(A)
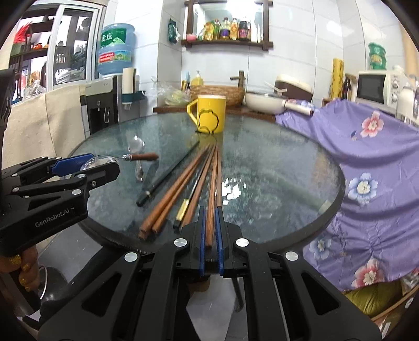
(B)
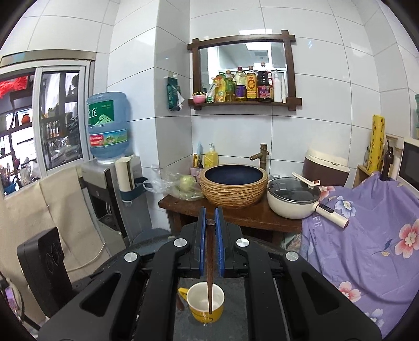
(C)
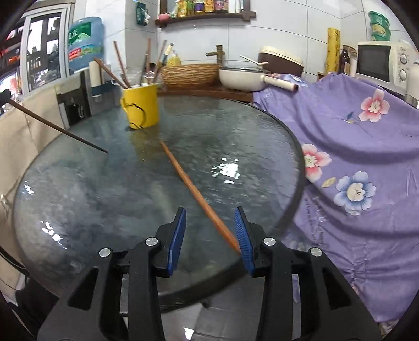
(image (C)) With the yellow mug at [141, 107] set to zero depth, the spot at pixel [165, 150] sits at -5.6 centimetres.
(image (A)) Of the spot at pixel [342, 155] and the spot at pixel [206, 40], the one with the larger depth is the spot at pixel [206, 40].
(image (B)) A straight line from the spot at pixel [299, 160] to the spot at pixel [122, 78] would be 132.6 centimetres long.
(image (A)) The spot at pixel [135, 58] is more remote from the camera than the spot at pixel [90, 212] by 75.1 centimetres.
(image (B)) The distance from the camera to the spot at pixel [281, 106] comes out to 92.9 centimetres.
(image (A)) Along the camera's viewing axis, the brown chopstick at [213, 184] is 22.7 centimetres out.
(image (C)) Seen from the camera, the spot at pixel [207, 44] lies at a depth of 96.3 centimetres.
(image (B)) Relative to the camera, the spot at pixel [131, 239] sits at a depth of 92.6 centimetres.
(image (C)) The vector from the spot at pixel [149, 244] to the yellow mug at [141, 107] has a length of 35.0 centimetres.
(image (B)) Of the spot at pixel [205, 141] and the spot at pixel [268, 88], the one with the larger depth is the spot at pixel [205, 141].
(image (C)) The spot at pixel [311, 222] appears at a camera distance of 45.0 centimetres.
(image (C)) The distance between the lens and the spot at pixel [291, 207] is 17.2 centimetres.
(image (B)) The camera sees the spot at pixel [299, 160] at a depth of 97.9 centimetres.
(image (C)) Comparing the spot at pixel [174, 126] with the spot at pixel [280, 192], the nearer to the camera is the spot at pixel [280, 192].
